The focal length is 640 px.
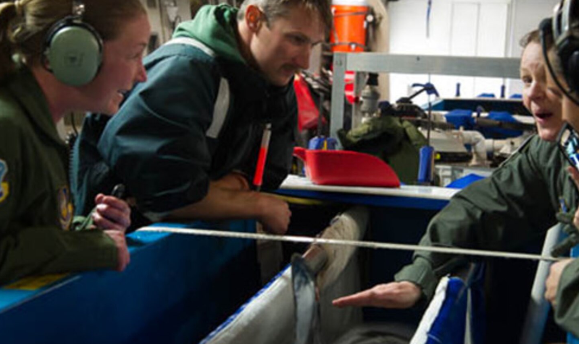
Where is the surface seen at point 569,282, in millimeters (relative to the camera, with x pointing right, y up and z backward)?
(435, -172, -980)

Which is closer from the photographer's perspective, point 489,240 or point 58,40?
point 58,40

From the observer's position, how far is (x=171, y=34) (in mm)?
4457

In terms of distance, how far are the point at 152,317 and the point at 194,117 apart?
491 millimetres

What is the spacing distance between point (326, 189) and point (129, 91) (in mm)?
756

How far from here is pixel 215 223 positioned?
1.78 m

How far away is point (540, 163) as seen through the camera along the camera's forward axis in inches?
66.8

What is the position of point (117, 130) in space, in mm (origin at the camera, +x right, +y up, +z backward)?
(-412, 100, -1570)

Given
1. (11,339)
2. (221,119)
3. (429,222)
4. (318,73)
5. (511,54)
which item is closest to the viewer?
(11,339)

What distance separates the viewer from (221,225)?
1818 millimetres

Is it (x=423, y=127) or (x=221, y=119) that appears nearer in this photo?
(x=221, y=119)

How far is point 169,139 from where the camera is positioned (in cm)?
154

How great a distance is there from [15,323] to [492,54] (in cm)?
949

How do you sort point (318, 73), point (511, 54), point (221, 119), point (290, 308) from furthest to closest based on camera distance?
point (511, 54) → point (318, 73) → point (221, 119) → point (290, 308)

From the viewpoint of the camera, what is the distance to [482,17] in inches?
381

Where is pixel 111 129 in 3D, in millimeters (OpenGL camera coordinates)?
(-432, 103, -1590)

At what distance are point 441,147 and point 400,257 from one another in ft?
5.46

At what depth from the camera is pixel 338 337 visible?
1910mm

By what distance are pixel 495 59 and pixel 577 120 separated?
1.62m

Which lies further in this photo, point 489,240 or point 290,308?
point 489,240

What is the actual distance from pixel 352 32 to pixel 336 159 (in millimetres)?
5573

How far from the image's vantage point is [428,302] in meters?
1.72

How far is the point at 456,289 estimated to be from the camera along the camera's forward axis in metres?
1.32
